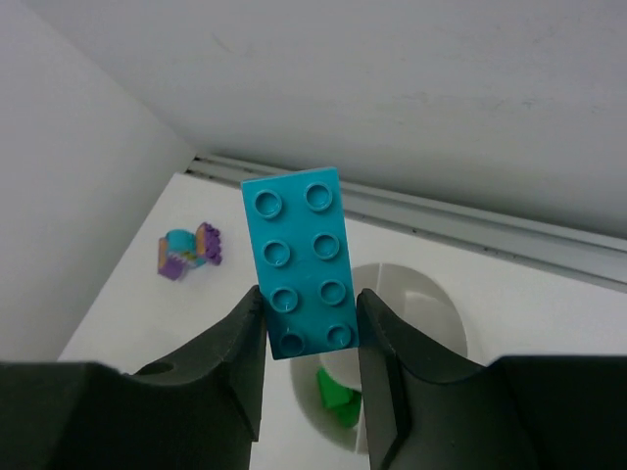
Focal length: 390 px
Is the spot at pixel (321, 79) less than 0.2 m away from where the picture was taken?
no
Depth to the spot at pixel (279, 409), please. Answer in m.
approx. 0.415 m
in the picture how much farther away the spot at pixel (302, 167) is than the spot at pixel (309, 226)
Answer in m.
approx. 0.492 m
